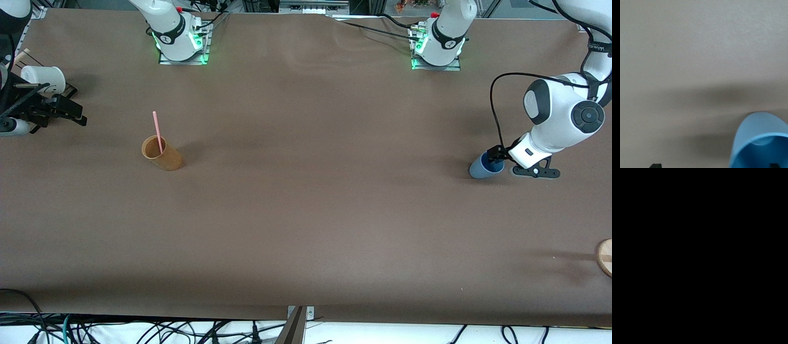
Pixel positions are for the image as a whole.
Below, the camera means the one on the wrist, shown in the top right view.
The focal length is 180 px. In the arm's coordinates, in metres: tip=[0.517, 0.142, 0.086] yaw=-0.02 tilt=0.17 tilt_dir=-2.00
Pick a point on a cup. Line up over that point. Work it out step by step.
Cup: pixel (756, 167)
Going straight down, the gripper lands at: (724, 128)
Gap right in the picture ≈ 0.041 m
Gap up in the picture ≈ -0.032 m
Picture right, in the arm's axes = (cos(yaw), sin(yaw)) = (cos(-0.02), sin(-0.02)) = (1.000, -0.020)
Picture up, in the arm's axes = (-sin(yaw), cos(yaw)) = (0.020, 1.000)
Move = gap right × picture right + gap up × picture up = 0.041 × (1.000, -0.020) + (-0.032) × (0.020, 1.000) = (0.040, -0.033) m
Goal = tip + move = (0.517, 0.142) + (0.040, -0.033) = (0.557, 0.109) m
Distance to move = √(0.040² + (-0.033)²) = 0.052 m
Lined up already (within 0.02 m)? 0.052 ≥ 0.02, so no
